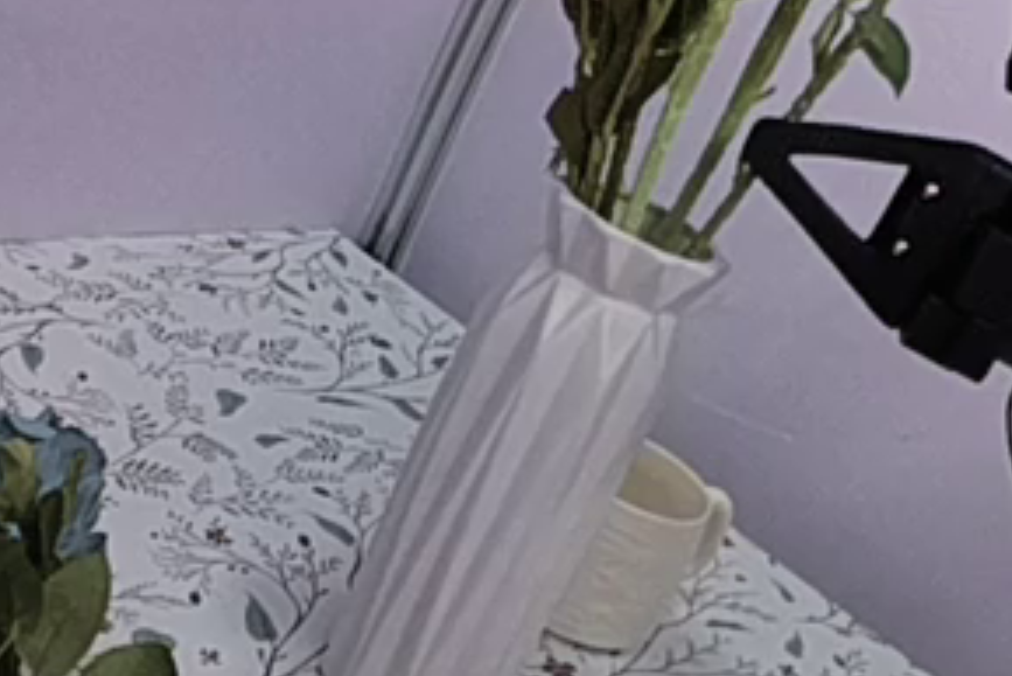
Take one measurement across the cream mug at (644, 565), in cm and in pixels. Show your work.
Real size ≈ 11.0 cm
Edges: (600, 649), (694, 473)
Apparent size = √((694 − 600)² + (649 − 473)²) = 200 px
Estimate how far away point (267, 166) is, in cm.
83.5
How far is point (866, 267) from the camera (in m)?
0.386
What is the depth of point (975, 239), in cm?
36.7
